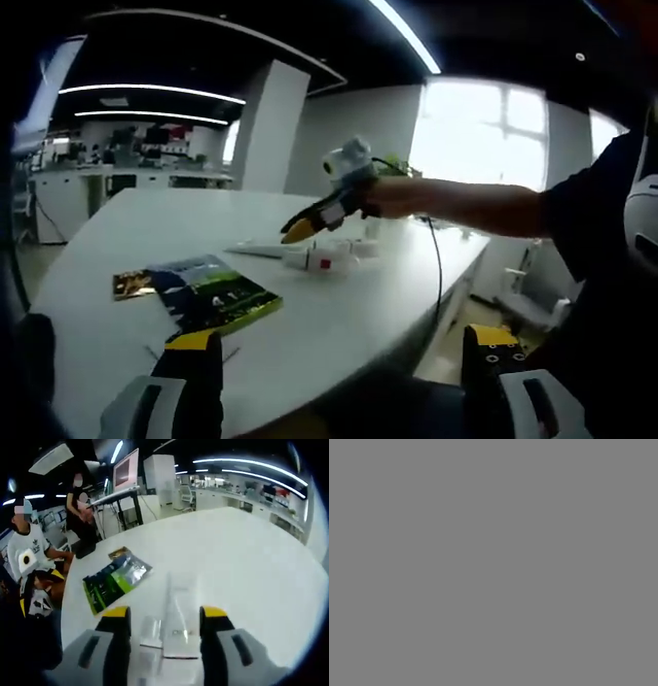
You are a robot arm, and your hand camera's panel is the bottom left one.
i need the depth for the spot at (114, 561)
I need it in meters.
approximately 0.281 m
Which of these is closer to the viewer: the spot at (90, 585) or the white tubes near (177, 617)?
the white tubes near (177, 617)
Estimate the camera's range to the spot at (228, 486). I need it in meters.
approximately 3.112 m
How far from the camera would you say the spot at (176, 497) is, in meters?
approximately 3.303 m
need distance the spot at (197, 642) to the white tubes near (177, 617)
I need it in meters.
approximately 0.058 m
